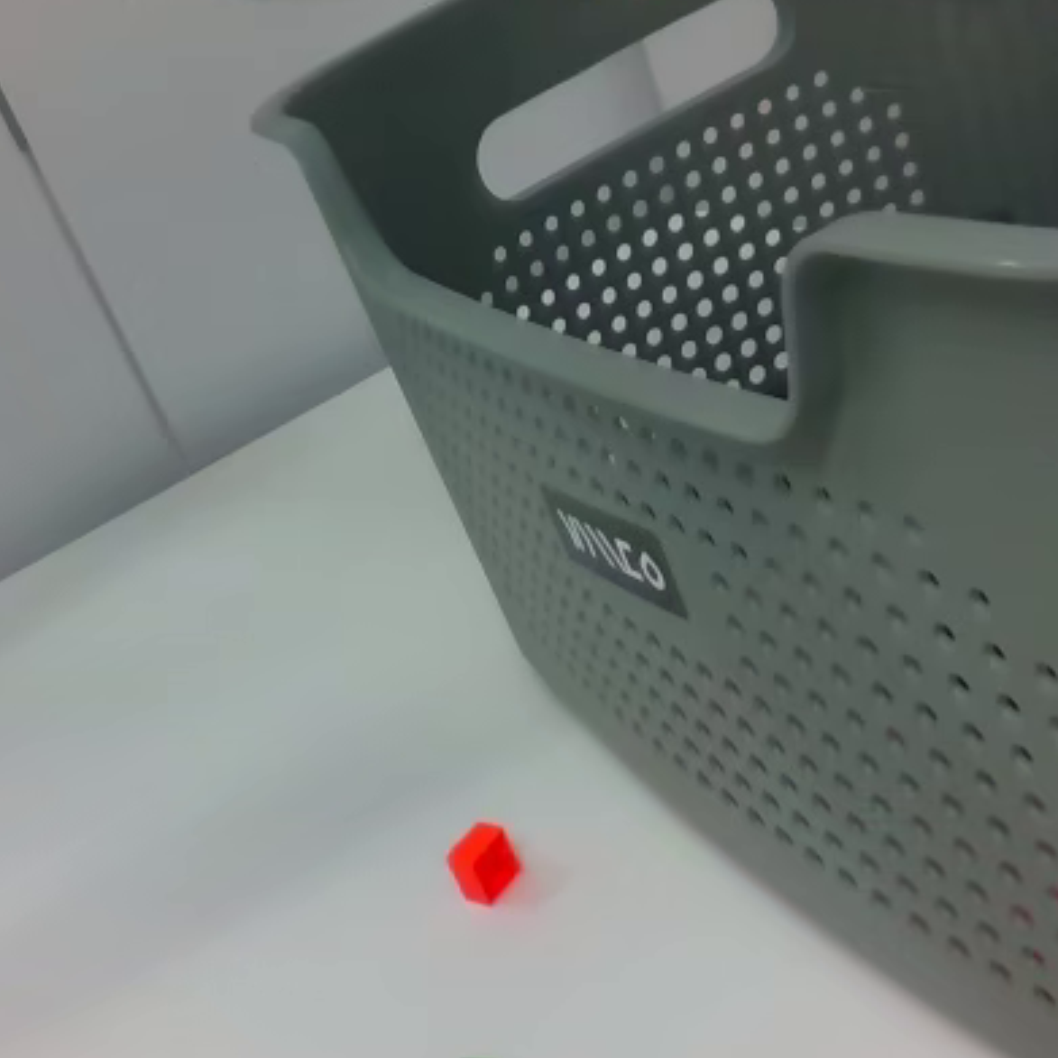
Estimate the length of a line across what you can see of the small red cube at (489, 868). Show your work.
Real span ≈ 1.8 cm
Edges: (461, 840), (507, 886)
Apparent span = √((507 - 461)² + (886 - 840)²) = 65 px
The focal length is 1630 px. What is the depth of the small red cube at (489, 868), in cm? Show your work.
Depth = focal length · real span / apparent span = 1630 · 1.8 / 65 = 45.1 cm
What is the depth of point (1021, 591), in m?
0.22
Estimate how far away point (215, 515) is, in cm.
71.2
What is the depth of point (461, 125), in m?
0.48
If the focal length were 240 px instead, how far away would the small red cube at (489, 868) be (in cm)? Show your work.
Depth = focal length · real span / apparent span = 240 · 1.8 / 65 = 6.6 cm
